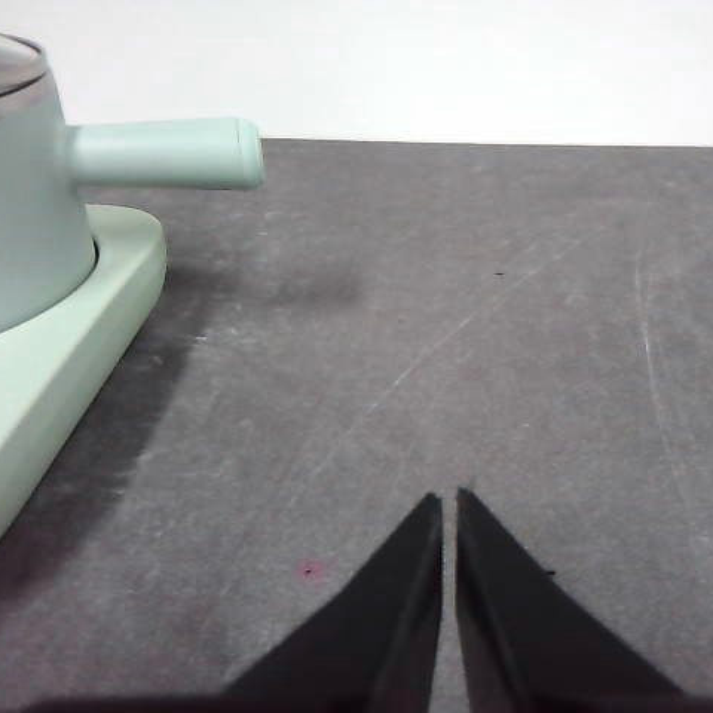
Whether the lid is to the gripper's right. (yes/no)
No.

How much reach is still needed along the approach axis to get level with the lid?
7 inches.

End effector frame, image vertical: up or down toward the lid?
Up.

